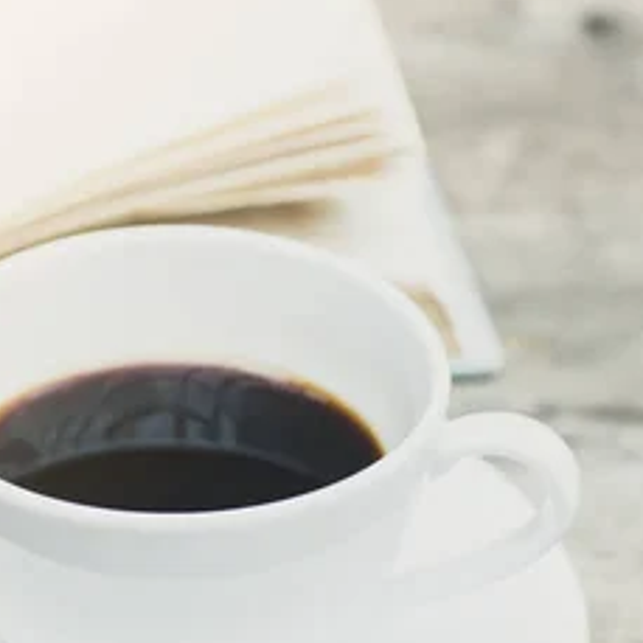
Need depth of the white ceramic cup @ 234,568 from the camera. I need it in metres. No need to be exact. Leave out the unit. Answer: 0.42
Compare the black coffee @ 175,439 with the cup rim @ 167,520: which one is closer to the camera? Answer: cup rim
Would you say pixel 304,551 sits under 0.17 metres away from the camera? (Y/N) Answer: N.
